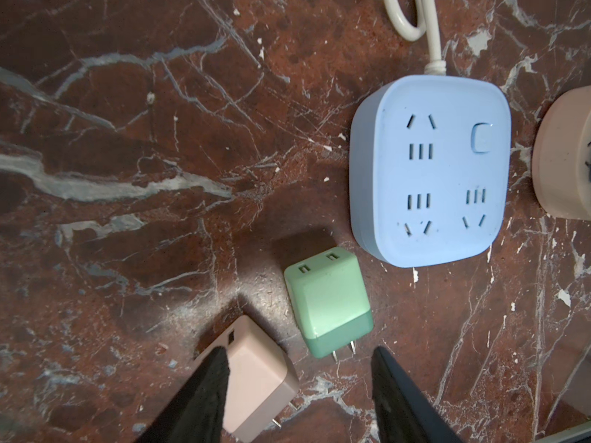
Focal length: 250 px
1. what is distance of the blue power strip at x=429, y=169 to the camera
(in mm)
135 millimetres.
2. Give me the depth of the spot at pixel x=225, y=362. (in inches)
3.6 inches.
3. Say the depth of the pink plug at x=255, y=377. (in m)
0.128 metres.
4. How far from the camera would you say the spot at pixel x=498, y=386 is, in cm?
22.9 centimetres.
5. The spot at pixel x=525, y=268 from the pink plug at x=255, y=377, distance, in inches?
9.7 inches.
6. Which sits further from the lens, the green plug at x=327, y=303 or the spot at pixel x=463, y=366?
The spot at pixel x=463, y=366.
